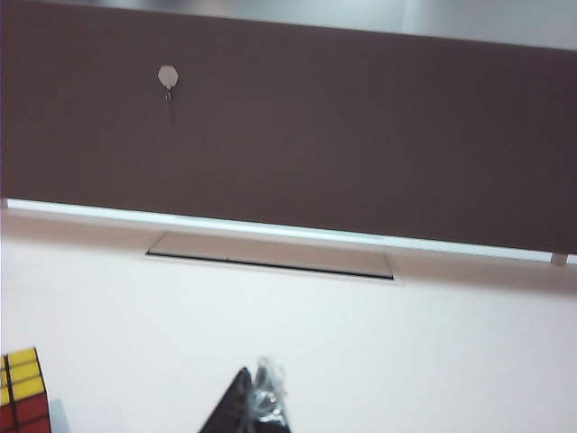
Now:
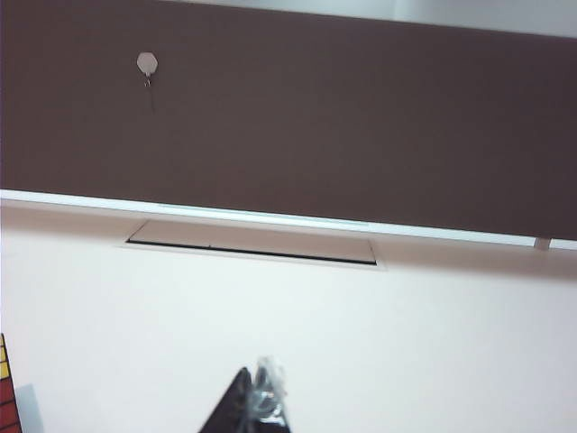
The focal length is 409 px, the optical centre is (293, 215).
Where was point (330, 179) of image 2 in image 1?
[345, 193]
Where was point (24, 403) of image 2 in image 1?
[55, 418]
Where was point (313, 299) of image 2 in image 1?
[330, 314]
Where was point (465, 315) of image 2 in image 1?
[483, 332]
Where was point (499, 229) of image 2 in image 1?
[514, 244]
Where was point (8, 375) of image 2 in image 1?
[43, 390]
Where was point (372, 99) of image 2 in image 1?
[388, 115]
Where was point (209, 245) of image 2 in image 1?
[226, 258]
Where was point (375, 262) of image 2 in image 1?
[392, 277]
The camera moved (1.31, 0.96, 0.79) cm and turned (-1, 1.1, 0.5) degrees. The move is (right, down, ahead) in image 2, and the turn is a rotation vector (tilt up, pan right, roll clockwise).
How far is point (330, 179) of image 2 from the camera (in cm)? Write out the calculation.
Match in image 1: (345, 193)
Lens distortion: small
Without the rotation = (345, 193) rotated by (1, -1.1, -0.5) degrees = (337, 185)
Disparity in x = 337 - 330 = 7 px, too small to triangulate
Estimated depth ≈ 68.9 cm
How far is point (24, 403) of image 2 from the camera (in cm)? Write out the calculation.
Match in image 1: (55, 418)
Lens distortion: small
Without the rotation = (55, 418) rotated by (1, -1.1, -0.5) degrees = (48, 414)
Disparity in x = 48 - 24 = 24 px
Pixels from centre = 48 - 293 = -245 px
Depth = (focal length * move right - pixels from centre * move ahead) / disparity = (409 * 1.31 - (-245) * 0.79) / 24 = (535.79 - (-193.55)) / 24 = 729.34 / 24 = 30.4 cm
